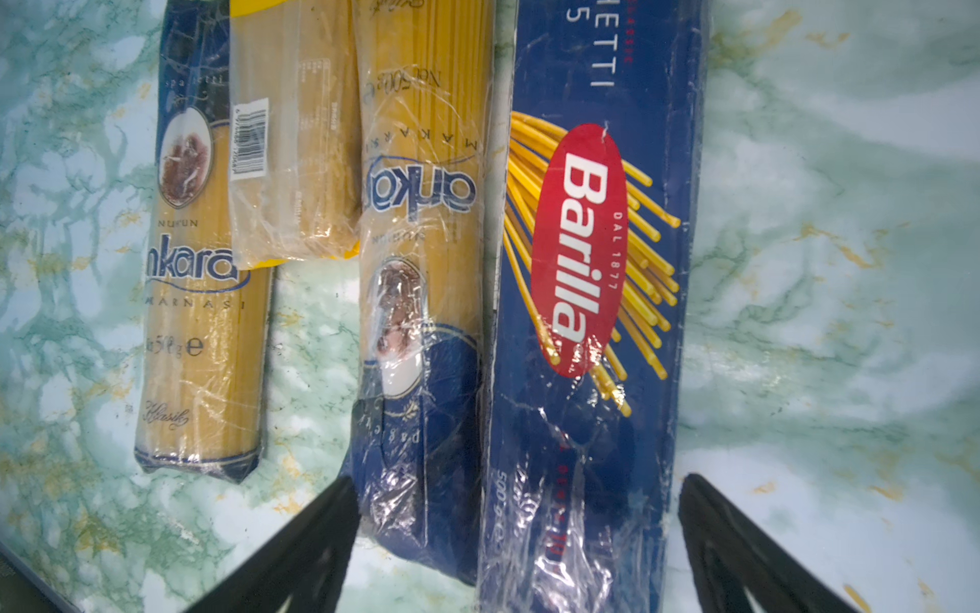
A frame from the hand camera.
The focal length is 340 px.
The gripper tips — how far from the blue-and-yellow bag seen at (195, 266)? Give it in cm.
21.6 cm
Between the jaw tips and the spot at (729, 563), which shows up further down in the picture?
the spot at (729, 563)
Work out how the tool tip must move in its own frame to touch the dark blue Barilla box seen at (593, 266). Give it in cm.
2.8 cm to the right / 4.3 cm up / 4.8 cm forward
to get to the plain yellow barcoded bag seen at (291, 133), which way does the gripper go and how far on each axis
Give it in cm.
11.0 cm to the left / 8.0 cm up / 12.5 cm forward
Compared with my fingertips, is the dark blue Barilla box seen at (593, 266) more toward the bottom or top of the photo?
top
